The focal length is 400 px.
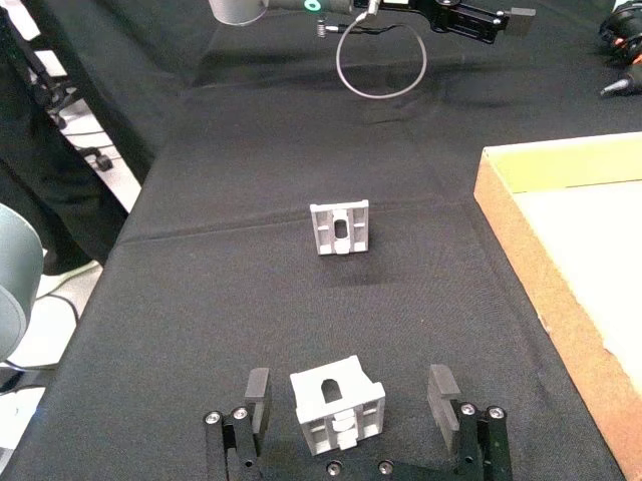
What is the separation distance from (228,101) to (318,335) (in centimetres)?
32.4

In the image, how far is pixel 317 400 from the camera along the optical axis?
0.16 m

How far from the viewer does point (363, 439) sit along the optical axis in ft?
0.60

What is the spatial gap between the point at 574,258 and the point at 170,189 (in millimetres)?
305

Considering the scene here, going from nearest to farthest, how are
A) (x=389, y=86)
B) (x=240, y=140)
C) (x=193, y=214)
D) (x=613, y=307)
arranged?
(x=613, y=307) → (x=193, y=214) → (x=240, y=140) → (x=389, y=86)

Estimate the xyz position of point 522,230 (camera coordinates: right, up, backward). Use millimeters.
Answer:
(117, 6, -229)

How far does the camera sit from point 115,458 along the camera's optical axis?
0.18m

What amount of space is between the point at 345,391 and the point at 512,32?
0.31 m

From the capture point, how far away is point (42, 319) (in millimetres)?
1130

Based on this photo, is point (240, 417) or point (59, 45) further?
point (59, 45)

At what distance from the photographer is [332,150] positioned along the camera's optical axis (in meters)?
0.36

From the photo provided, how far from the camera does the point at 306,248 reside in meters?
0.27

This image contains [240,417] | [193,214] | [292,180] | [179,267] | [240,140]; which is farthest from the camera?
[240,140]

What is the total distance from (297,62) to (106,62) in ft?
1.85

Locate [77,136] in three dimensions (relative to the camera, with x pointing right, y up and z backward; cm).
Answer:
(-119.8, 51.9, -193.5)

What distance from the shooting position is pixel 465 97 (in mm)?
412

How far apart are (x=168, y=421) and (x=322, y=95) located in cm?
35.9

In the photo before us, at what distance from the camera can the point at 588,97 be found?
39.6 centimetres

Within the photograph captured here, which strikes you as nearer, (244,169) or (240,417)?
(240,417)

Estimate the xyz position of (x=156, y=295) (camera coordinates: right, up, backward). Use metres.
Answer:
(-0.104, -0.034, -0.252)

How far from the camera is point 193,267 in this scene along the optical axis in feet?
0.88

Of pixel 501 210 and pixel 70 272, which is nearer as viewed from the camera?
pixel 501 210

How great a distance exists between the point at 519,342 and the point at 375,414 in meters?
0.10
